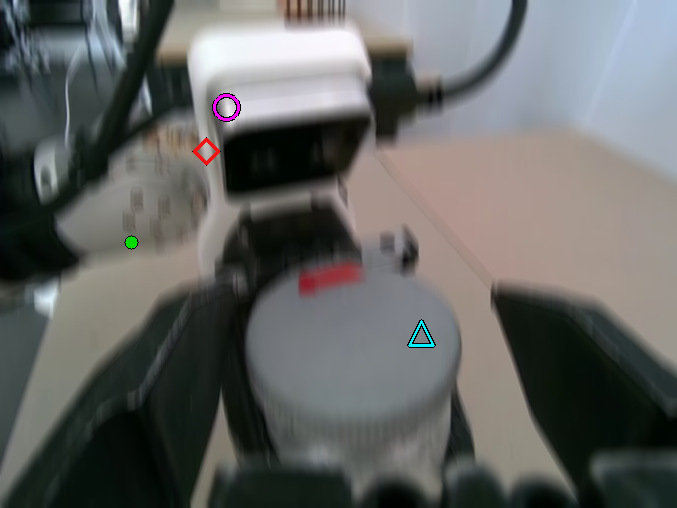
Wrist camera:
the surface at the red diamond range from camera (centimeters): 12.7
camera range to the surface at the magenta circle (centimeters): 9.7
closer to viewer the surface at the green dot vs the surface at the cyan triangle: surface at the cyan triangle
